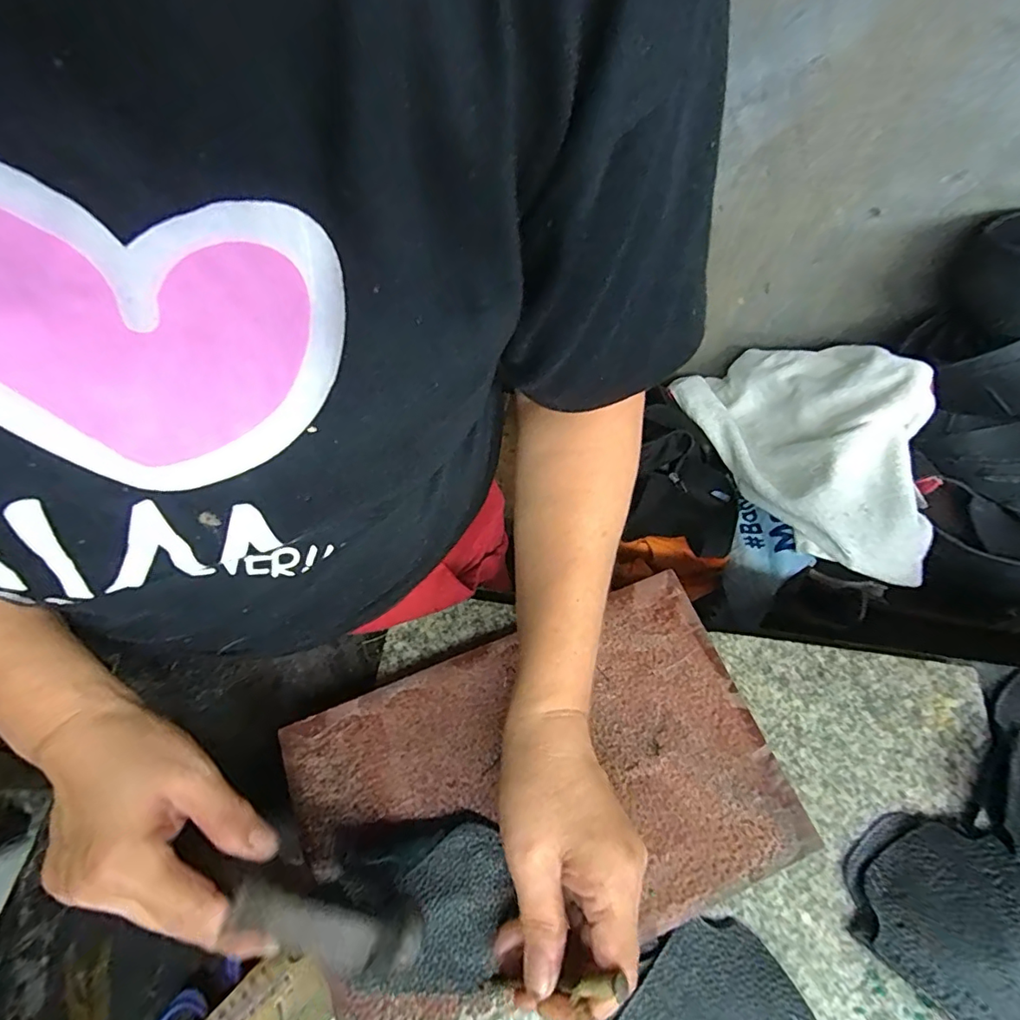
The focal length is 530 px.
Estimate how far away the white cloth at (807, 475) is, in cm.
61.6
